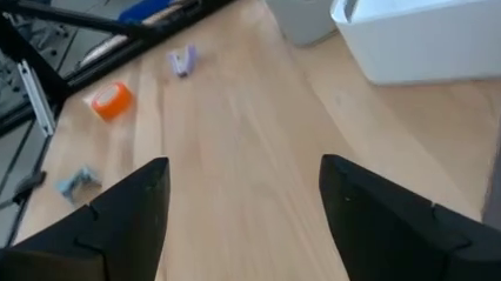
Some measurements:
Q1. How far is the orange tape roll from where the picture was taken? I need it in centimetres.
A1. 59.2cm

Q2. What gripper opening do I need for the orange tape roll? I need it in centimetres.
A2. 6.0cm

